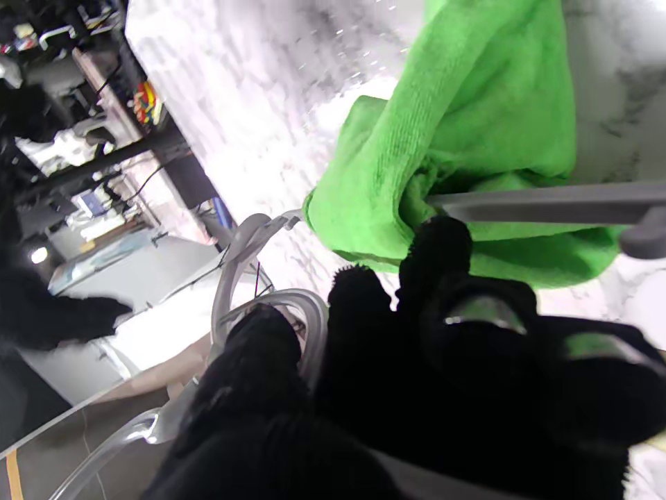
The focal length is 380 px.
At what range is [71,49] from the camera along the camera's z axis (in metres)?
1.584

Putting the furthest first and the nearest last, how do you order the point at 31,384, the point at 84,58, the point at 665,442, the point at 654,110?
the point at 31,384 > the point at 84,58 > the point at 665,442 > the point at 654,110

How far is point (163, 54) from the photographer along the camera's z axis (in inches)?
26.52

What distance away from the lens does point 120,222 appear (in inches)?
176.01

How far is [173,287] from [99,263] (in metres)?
0.665

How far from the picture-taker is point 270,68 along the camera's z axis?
404 millimetres

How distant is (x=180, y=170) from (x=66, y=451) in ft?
2.816

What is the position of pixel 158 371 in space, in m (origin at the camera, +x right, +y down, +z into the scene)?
(-0.390, 0.276, 0.883)

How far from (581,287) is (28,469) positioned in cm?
102.3

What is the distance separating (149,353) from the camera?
12.474 feet

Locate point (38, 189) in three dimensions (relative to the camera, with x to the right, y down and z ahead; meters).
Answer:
(-0.750, -0.154, 1.046)

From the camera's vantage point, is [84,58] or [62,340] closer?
[62,340]

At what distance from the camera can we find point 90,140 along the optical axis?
1.515 meters

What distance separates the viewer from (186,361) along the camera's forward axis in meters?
0.886

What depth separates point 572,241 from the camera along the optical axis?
0.195 m

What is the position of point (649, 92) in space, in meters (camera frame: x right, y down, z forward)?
(0.134, -0.067, 0.150)

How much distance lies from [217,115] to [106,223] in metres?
4.486

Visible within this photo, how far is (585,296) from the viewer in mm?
228

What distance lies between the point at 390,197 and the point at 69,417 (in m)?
0.983

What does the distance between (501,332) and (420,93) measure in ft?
0.379

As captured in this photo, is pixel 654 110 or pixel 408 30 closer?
pixel 654 110

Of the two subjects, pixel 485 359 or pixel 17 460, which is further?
pixel 17 460

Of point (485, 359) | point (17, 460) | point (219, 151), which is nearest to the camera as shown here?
point (485, 359)
